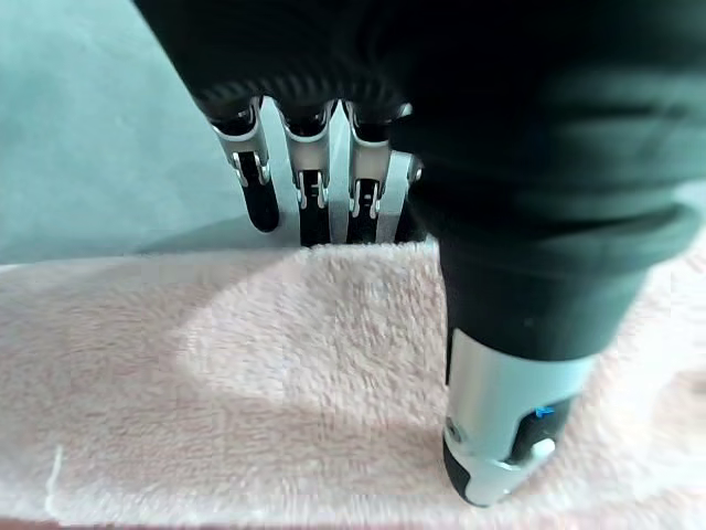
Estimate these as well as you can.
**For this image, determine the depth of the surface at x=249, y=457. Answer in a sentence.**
The range from the camera to the surface at x=249, y=457 is 104 millimeters.

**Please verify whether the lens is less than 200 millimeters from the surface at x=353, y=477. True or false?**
true

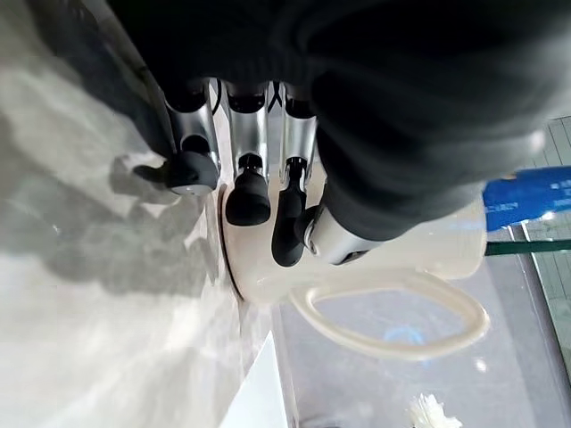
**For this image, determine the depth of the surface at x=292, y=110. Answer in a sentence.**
The range from the camera to the surface at x=292, y=110 is 110 millimeters.

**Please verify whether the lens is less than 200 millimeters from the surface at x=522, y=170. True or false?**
false

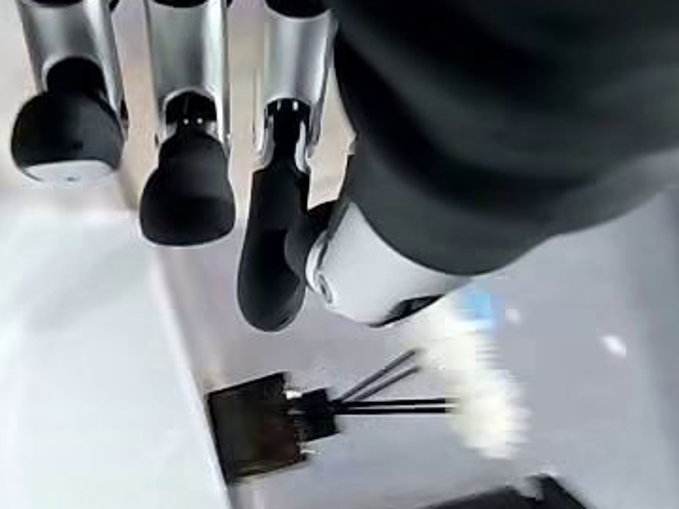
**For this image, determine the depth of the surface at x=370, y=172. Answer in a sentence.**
The range from the camera to the surface at x=370, y=172 is 78 millimeters.

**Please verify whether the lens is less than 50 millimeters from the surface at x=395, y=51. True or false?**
false

